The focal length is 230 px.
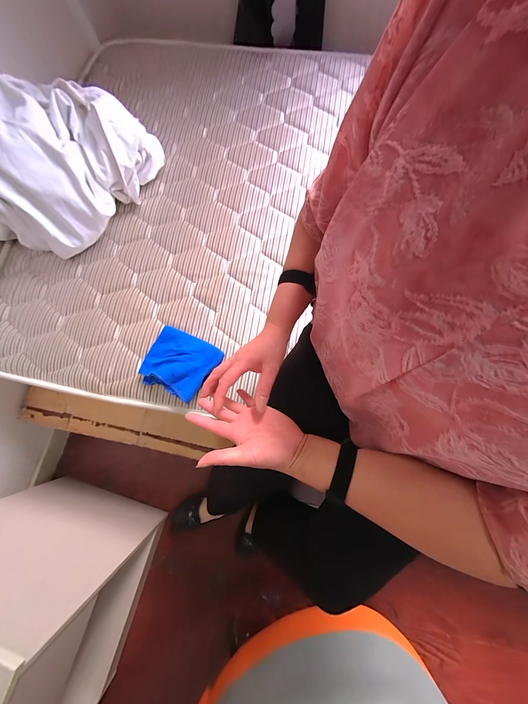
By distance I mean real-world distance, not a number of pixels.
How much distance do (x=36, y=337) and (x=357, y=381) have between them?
754mm

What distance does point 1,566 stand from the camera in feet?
1.965

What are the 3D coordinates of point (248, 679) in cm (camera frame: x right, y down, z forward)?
(-3.4, 72.5, 51.1)

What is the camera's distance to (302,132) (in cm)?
68.4

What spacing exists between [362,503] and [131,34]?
1.510 metres

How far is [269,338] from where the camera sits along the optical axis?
36.9 centimetres

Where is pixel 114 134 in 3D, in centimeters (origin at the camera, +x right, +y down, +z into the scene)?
(-35.2, -51.2, 54.4)

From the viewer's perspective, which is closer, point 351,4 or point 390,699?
point 390,699

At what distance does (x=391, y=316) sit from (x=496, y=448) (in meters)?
0.126

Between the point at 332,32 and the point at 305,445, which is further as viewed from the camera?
the point at 332,32

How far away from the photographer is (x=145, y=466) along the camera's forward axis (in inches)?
36.25

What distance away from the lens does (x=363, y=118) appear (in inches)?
7.79

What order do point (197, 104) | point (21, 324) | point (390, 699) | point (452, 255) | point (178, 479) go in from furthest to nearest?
1. point (178, 479)
2. point (197, 104)
3. point (21, 324)
4. point (390, 699)
5. point (452, 255)

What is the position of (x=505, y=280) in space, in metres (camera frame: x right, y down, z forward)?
(0.154, -0.046, 0.147)

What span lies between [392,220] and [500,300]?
9.7cm

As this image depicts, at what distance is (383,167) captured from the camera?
185 millimetres

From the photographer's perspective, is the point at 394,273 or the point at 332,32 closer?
the point at 394,273

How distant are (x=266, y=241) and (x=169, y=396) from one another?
475 mm

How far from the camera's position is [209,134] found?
0.707m

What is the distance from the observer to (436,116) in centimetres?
14.4

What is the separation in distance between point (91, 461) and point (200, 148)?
118.9cm

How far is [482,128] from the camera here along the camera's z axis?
0.134m

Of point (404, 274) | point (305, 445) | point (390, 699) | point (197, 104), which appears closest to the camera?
point (404, 274)
